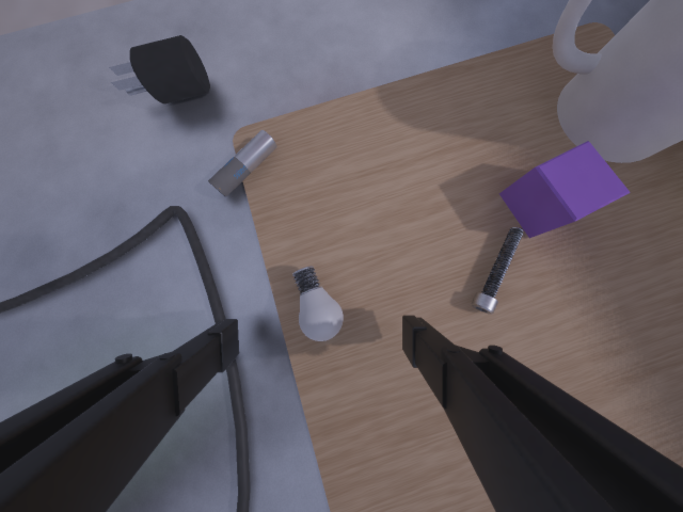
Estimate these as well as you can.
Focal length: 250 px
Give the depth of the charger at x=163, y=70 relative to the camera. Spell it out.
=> Sixteen centimetres
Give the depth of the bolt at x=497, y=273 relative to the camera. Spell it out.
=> Fifteen centimetres
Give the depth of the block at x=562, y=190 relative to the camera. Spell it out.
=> Thirteen centimetres
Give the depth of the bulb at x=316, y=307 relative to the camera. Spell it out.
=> Thirteen centimetres
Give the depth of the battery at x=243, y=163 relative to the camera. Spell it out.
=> Sixteen centimetres
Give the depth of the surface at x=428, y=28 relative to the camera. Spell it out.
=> Twenty centimetres
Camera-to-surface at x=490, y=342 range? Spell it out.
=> Fifteen centimetres
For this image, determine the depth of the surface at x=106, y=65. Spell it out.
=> Twenty centimetres
